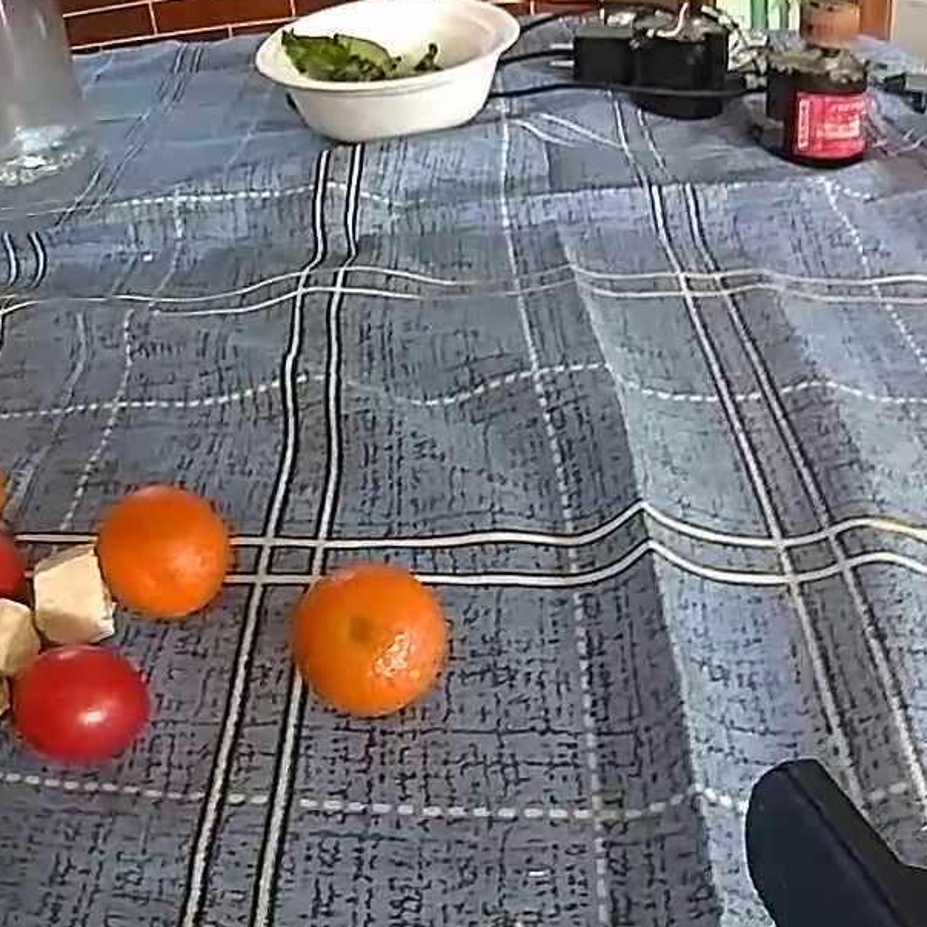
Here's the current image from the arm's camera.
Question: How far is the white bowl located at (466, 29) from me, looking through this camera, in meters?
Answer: About 0.522 m.

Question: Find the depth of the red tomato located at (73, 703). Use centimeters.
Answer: About 21.2 cm.

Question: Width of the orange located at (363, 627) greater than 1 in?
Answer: Yes.

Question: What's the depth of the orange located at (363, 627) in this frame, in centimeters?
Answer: About 21.2 cm.

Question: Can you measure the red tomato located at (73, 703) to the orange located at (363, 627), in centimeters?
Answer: About 7.1 cm.

